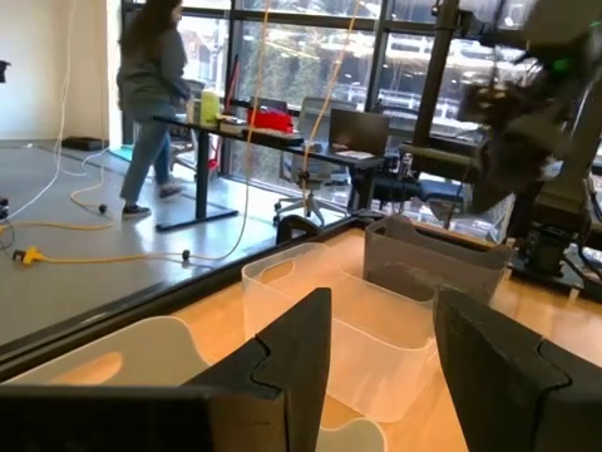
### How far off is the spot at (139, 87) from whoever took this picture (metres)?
2.600 m

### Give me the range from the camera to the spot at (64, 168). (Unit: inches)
152.1 in

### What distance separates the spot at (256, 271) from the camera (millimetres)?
421 mm

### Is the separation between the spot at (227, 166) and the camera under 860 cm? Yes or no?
Yes

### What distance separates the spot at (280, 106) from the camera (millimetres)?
2566 mm

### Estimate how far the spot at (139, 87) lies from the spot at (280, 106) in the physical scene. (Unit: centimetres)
87.2 cm

